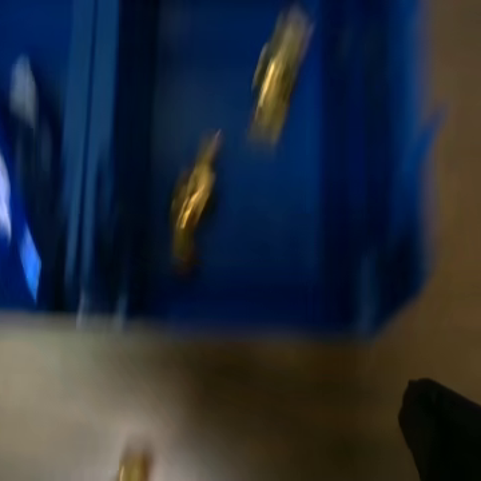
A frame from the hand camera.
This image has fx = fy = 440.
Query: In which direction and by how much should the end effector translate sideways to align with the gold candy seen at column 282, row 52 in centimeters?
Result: Maybe 3.7 cm right.
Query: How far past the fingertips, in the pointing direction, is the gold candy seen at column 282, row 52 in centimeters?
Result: 16.3 cm in the pointing direction.
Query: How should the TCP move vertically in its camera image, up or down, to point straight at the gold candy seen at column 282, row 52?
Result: Shift up, then it points at the gold candy seen at column 282, row 52.
